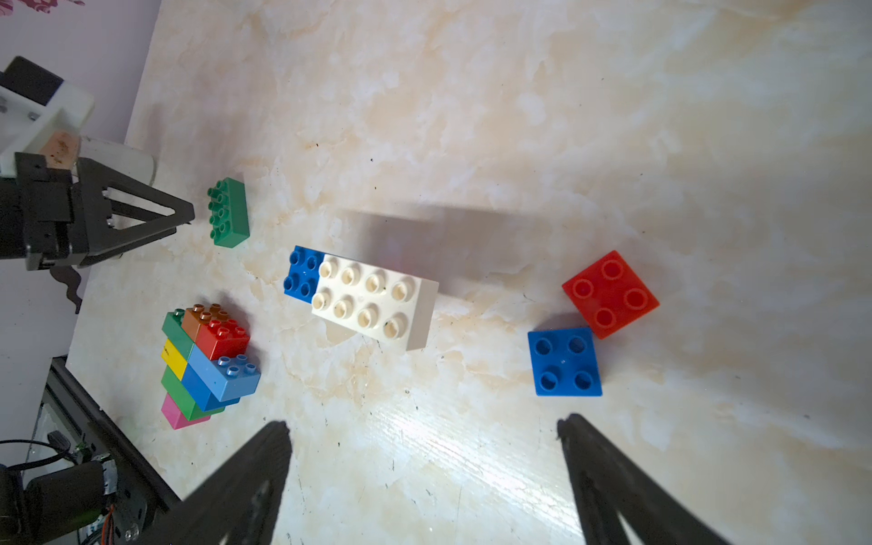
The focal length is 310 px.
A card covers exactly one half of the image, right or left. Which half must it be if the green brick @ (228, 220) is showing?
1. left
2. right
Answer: 2
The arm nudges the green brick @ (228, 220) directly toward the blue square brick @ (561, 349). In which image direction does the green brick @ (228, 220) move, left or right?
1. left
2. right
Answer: 2
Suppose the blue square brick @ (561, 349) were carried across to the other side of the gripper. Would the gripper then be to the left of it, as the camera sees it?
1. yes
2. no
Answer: 2
